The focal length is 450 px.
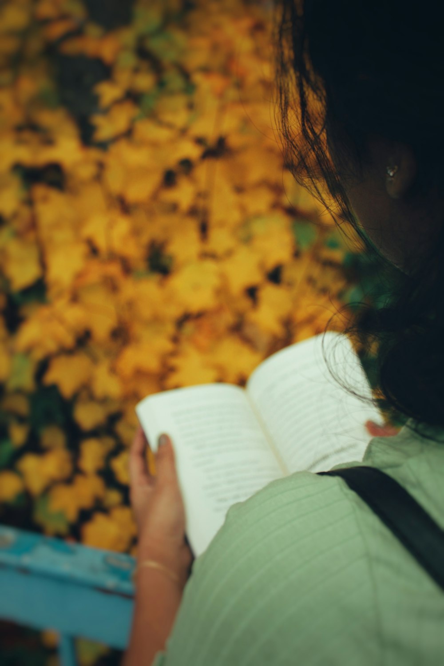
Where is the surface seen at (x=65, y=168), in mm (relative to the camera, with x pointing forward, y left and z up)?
(1336, 464, 486)

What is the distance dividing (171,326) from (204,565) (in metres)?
0.89

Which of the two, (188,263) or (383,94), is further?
(188,263)

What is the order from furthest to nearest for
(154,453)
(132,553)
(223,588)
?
(132,553)
(154,453)
(223,588)

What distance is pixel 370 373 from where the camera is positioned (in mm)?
728

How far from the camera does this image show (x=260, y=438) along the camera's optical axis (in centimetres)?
84

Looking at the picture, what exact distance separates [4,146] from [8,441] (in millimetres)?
876

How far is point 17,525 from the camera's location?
1.29 meters

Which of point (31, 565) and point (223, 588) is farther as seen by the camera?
point (31, 565)

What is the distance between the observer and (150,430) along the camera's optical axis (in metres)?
0.79

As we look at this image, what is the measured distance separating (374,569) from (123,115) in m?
1.36

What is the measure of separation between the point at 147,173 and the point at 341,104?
956mm

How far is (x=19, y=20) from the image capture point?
4.57 ft

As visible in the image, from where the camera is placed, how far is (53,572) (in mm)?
903

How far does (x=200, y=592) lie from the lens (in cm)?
38

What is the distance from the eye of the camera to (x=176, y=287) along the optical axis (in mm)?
1243

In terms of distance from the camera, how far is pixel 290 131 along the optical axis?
632 mm

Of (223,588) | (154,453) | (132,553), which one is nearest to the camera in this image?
(223,588)

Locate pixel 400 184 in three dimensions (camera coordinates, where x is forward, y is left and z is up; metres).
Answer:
(0.37, -0.15, 0.12)

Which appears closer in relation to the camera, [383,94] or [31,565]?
[383,94]

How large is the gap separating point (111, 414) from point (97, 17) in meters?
1.23

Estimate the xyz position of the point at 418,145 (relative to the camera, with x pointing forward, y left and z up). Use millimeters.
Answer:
(351, -152, 145)

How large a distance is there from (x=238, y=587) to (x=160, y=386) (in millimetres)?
854
